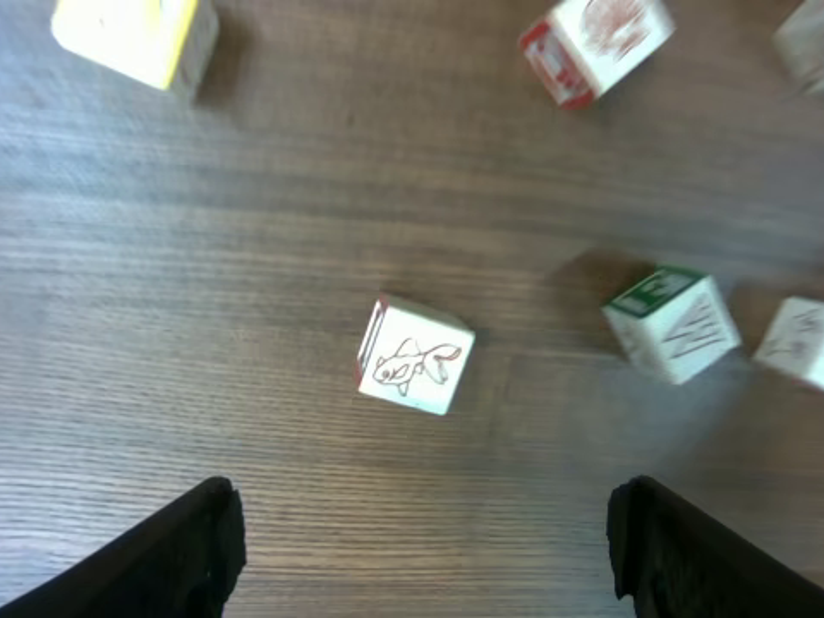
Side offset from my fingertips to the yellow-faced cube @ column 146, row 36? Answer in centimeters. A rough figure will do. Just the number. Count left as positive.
8
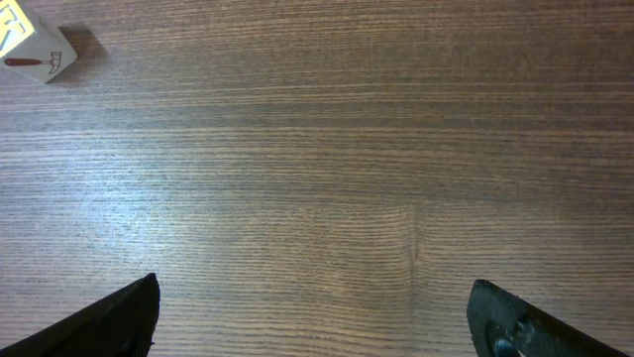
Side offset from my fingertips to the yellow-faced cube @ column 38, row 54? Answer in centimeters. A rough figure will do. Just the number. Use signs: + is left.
17
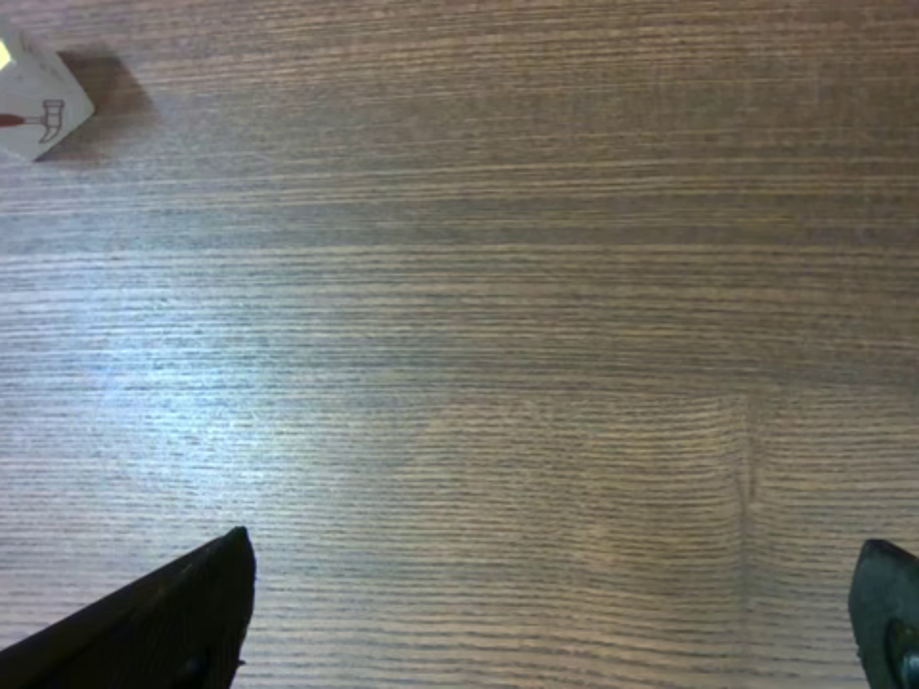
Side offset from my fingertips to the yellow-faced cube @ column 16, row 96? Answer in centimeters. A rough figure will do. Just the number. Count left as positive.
17
